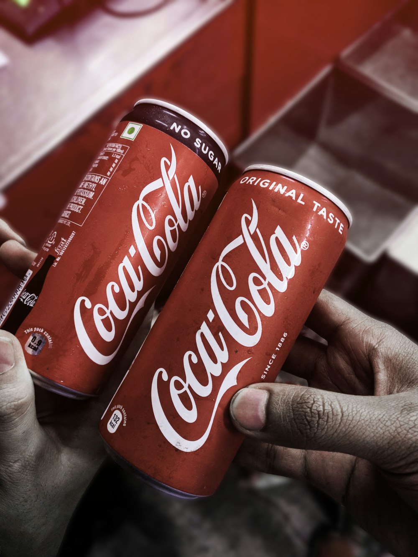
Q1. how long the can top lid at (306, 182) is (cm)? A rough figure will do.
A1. roughly 5 cm

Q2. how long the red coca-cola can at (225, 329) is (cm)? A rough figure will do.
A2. roughly 14 cm

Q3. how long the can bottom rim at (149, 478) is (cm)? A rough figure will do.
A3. roughly 5 cm

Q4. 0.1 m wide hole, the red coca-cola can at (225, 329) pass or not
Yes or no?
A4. yes

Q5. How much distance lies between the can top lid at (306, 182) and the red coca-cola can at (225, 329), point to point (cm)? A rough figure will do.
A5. roughly 7 cm

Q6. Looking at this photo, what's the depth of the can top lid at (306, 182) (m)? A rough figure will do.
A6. roughly 0.31 m

